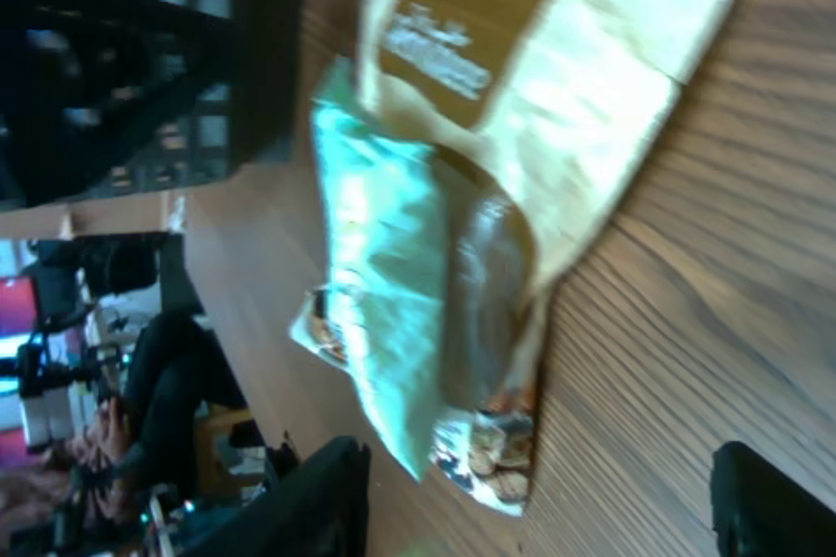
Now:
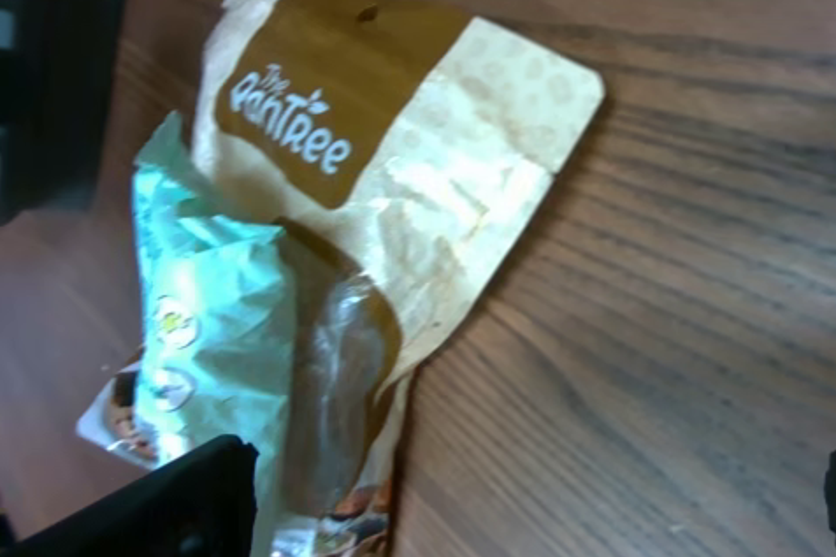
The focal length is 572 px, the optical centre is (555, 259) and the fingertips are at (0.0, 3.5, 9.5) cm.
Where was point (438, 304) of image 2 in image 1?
[570, 218]
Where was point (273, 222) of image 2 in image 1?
[423, 142]
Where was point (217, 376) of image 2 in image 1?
[386, 278]
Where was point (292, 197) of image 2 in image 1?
[441, 124]
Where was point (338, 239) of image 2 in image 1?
[480, 160]
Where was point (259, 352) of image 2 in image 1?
[417, 258]
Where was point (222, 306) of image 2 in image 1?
[386, 215]
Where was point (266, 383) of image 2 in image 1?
[425, 287]
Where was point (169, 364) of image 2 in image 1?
[350, 266]
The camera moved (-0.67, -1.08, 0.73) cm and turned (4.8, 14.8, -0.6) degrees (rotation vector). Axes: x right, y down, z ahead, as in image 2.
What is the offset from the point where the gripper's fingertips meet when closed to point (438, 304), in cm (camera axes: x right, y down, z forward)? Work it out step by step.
Match in image 1: (570, 218)
Lens distortion: small
Without the rotation = (570, 218) rotated by (-4.8, -14.8, 0.6) degrees = (420, 265)
Disparity in y = 265 − 304 = -39 px
Pixels from centre = 265 − 259 = 6 px
Depth = (focal length × move down − pixels from centre × move ahead) / disparity = (572 × (-1.08) − 6 × 0.73) / (-39) = (-617.76 − 4.38) / (-39) = -622.14 / (-39) = 16.0 cm
Right of the camera = (x − centre x) × depth / focal length = (438 − 555) × 16.0 / 572 = -3.3 cm
Down from the camera = (y − centre y) × depth / focal length = (304 − 259) × 16.0 / 572 = 1.3 cm
From the fingertips = (right, down, depth) − fingertips = (-3.3, 1.3, 16.0) − (0.0, 3.5, 9.5) = (-3.3, -2.2, 6.5) cm
Would closing now pinch that exact spot? no
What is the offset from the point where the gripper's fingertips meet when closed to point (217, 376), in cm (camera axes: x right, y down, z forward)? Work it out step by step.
Match in image 1: (386, 278)
Lens distortion: small
Without the rotation = (386, 278) rotated by (-4.8, -14.8, 0.6) degrees = (205, 329)
Disparity in y = 329 − 376 = -47 px
Pixels from centre = 329 − 259 = 70 px
Depth = (focal length × move down − pixels from centre × move ahead) / disparity = (572 × (-1.08) − 70 × 0.73) / (-47) = (-617.76 − 51.1) / (-47) = -668.86 / (-47) = 14.2 cm
Right of the camera = (x − centre x) × depth / focal length = (217 − 555) × 14.2 / 572 = -8.4 cm
Down from the camera = (y − centre y) × depth / focal length = (376 − 259) × 14.2 / 572 = 2.9 cm
From the fingertips = (right, down, depth) − fingertips = (-8.4, 2.9, 14.2) − (0.0, 3.5, 9.5) = (-8.4, -0.6, 4.7) cm
Would closing now pinch that exact spot? no
